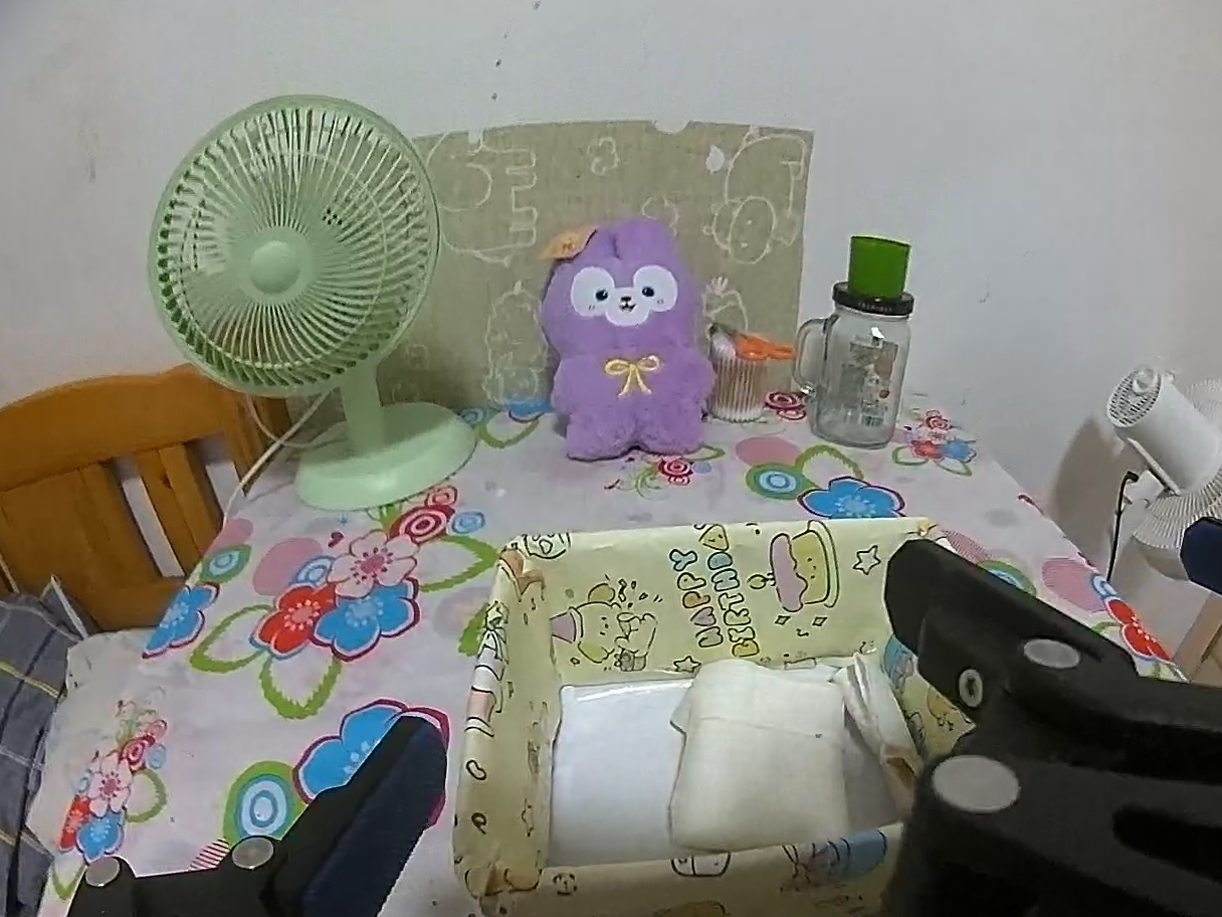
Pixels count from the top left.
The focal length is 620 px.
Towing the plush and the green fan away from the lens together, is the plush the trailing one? no
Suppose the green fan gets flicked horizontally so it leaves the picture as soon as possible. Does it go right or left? left
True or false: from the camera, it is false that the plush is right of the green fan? false
